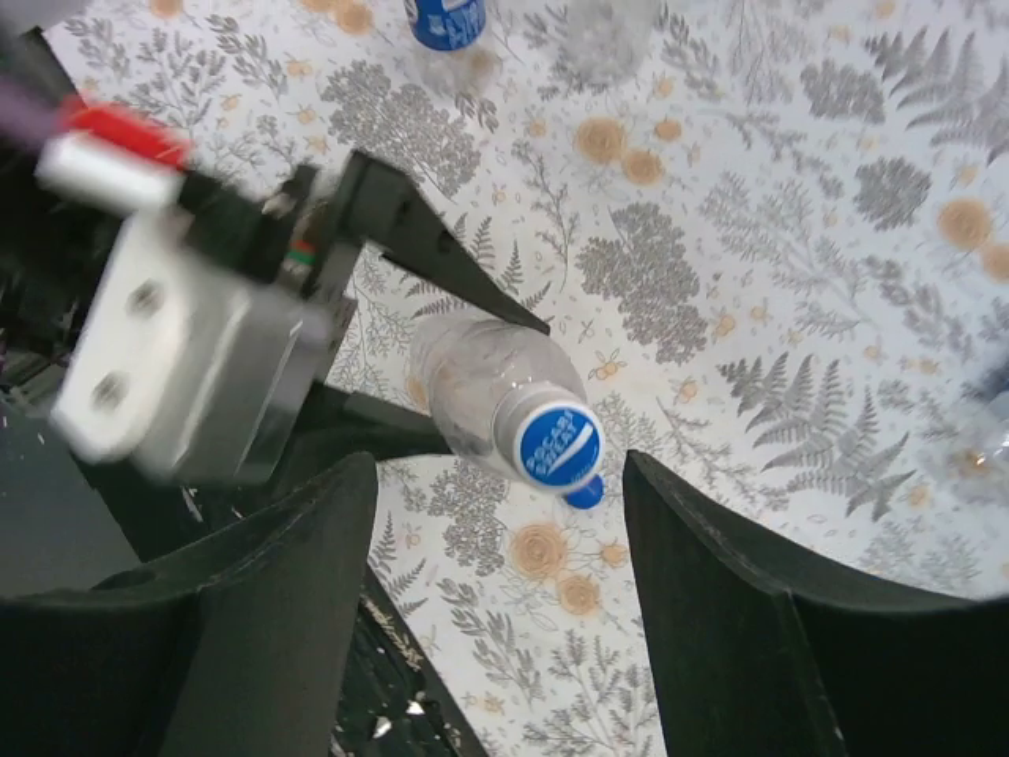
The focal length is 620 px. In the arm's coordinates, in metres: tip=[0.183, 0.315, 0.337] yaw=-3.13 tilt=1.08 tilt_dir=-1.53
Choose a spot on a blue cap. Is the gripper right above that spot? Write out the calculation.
Blue cap: at (587, 500)
Going straight down, the gripper lands at: (506, 475)
Offset right in the picture: about 0.045 m
Offset up in the picture: about 0.000 m
Picture right, in the arm's axes = (cos(yaw), sin(yaw)) = (cos(-3.13), sin(-3.13)) = (-1.000, -0.012)
Picture up, in the arm's axes = (-sin(yaw), cos(yaw)) = (0.012, -1.000)
Move = offset right * picture right + offset up * picture up = 0.045 * (-1.000, -0.012) + 0.000 * (0.012, -1.000) = (-0.045, -0.001) m
Goal = tip + move = (0.183, 0.315) + (-0.045, -0.001) = (0.138, 0.314) m
Distance to move = sqrt((-0.045)^2 + (-0.001)^2) = 0.045 m
Lined up (within 0.02 m)? 0.045 >= 0.02, so no
